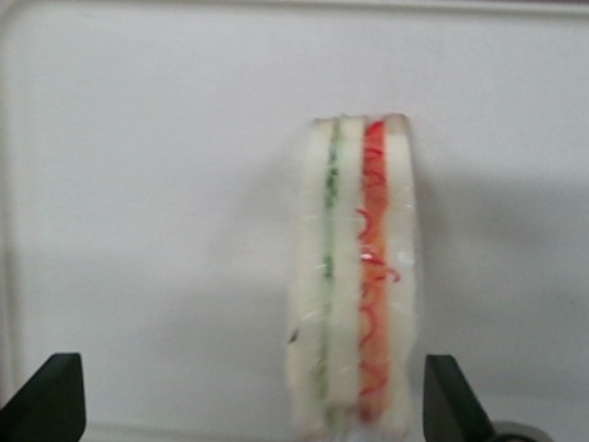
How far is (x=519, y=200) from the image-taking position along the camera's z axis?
0.294 m

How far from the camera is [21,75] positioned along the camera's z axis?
0.303 m

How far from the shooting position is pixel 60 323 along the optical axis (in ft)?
1.121

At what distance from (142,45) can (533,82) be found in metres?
0.198

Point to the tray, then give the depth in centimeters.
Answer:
[121, 110], 30.4 centimeters

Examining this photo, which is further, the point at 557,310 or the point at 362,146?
the point at 557,310

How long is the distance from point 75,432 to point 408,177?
17.2 cm

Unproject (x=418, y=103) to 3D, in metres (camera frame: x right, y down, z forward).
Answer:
(0.063, -0.059, 0.286)

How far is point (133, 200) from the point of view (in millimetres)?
316

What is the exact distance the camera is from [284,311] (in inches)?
12.75

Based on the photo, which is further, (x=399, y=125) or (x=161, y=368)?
(x=161, y=368)

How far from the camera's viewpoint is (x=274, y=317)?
0.326 metres

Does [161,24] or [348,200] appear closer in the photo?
[348,200]

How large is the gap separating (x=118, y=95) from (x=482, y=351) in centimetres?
24.0

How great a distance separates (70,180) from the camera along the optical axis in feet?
1.040

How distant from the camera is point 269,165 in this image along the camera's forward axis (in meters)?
0.303

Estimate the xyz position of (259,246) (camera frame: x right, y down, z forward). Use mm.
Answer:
(-19, 13, 315)

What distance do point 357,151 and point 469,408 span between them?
0.543 feet
